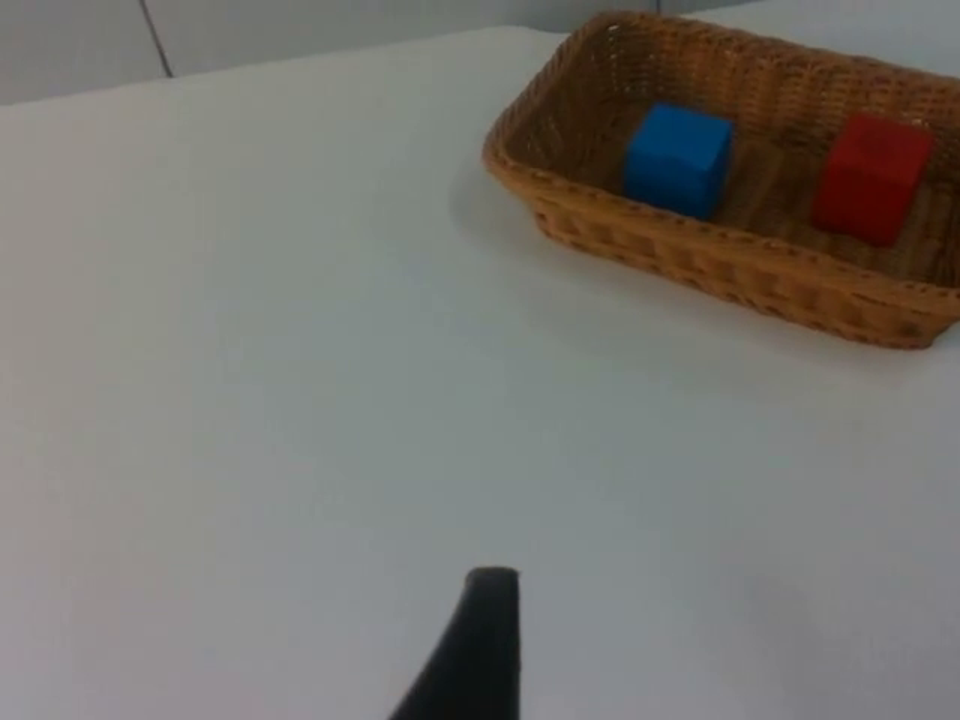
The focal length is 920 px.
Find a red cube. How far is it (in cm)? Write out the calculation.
Pixel: (870, 179)
Edge pixels: (849, 235), (891, 119)
Span in pixels = sqrt((891 - 849)**2 + (235 - 119)**2) = 123 px
Physical span ~ 6.8 cm
Distance from the camera = focal length * physical span / span in pixels = 920 * 6.8 / 123 = 50.9 cm
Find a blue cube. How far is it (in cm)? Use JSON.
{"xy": [678, 159], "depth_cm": 52.6}
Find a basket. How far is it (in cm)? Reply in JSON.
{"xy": [720, 270], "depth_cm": 51.2}
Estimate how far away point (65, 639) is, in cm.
41.9
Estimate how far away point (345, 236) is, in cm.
58.9
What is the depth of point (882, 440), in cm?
47.2
